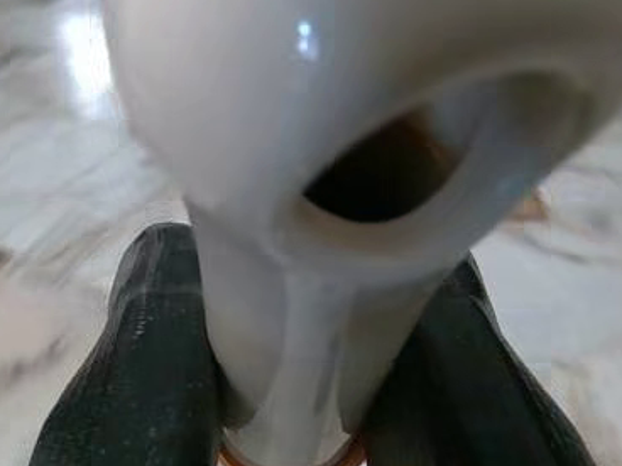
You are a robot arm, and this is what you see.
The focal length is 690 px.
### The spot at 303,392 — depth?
Maybe 7.0 cm.

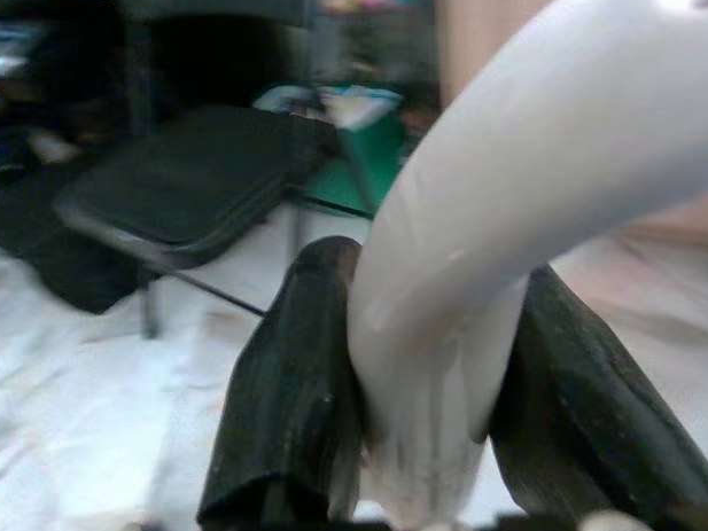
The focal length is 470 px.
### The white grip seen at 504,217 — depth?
Maybe 6.7 cm.

